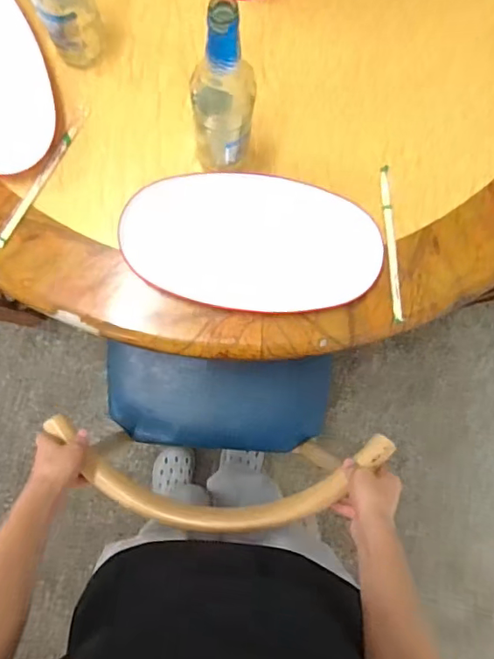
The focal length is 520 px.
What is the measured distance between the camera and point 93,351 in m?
1.463

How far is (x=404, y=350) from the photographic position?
4.923ft

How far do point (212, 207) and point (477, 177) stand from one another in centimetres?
37.7

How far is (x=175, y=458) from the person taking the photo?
140.9 centimetres

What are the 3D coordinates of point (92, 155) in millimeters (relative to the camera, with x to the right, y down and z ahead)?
(-217, -242, 725)

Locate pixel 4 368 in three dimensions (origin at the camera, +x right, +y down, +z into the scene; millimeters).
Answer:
(-699, 113, 1446)

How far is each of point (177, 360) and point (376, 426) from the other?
0.710 meters

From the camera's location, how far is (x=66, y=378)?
4.776 feet

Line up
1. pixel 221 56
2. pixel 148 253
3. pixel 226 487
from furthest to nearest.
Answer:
pixel 226 487, pixel 148 253, pixel 221 56

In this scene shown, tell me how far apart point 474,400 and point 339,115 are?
1053mm

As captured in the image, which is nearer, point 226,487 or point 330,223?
point 330,223

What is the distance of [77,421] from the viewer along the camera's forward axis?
4.698 ft

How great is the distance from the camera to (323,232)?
0.718 m

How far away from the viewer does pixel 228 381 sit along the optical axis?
1070 millimetres

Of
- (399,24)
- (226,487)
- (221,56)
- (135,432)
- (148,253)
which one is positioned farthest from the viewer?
(226,487)

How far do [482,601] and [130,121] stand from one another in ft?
4.967

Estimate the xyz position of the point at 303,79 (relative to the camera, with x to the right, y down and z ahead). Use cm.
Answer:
(7.8, -35.0, 75.1)

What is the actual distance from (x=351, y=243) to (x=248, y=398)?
48.3 cm

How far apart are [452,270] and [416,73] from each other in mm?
283

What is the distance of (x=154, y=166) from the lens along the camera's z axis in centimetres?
73.5

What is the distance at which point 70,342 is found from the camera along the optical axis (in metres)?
1.464

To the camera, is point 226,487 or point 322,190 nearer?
point 322,190

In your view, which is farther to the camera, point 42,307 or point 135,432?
point 135,432
